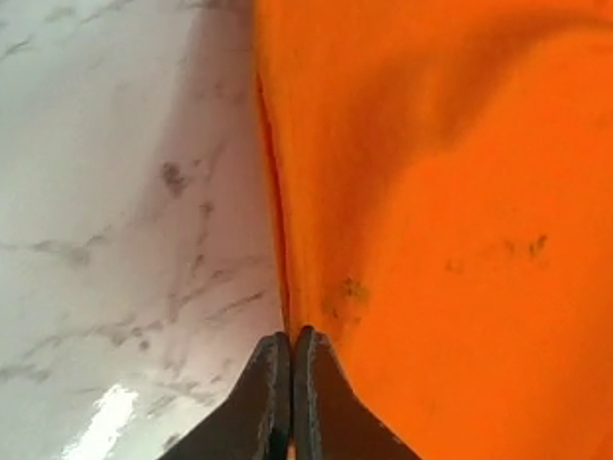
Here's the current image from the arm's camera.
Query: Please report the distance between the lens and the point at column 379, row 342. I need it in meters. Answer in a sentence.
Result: From where the picture was taken, the point at column 379, row 342 is about 0.256 meters away.
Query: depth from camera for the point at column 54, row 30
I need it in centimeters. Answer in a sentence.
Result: Seen from the camera, the point at column 54, row 30 lies at a depth of 18.9 centimeters.
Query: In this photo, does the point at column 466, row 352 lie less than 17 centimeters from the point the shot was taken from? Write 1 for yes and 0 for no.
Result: 0
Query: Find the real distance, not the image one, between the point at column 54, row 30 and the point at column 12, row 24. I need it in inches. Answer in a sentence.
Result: The estimated distance from the point at column 12, row 24 to the point at column 54, row 30 is 0.4 inches.
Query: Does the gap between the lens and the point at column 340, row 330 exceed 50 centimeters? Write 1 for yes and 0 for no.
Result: 0
